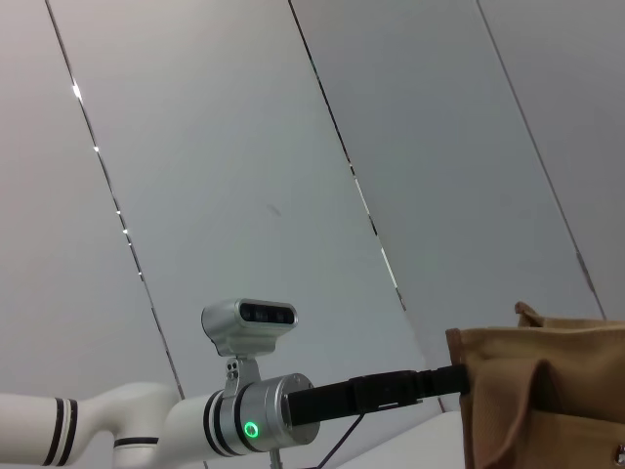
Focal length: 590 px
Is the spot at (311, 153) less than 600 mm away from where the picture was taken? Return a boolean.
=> False
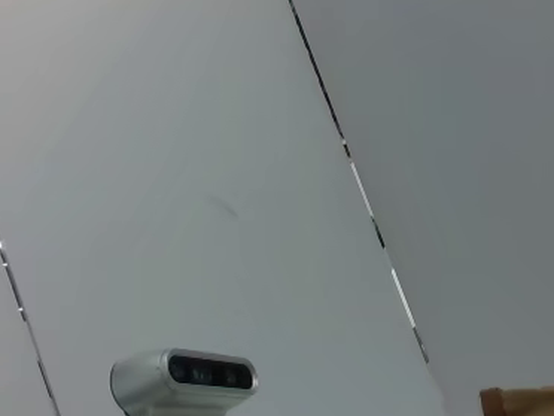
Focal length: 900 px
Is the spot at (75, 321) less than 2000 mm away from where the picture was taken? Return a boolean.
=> True
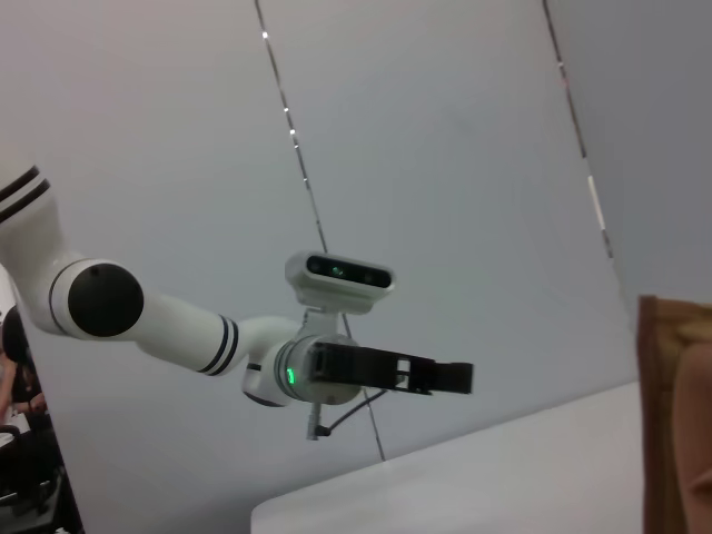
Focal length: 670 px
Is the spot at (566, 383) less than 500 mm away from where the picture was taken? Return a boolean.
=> False
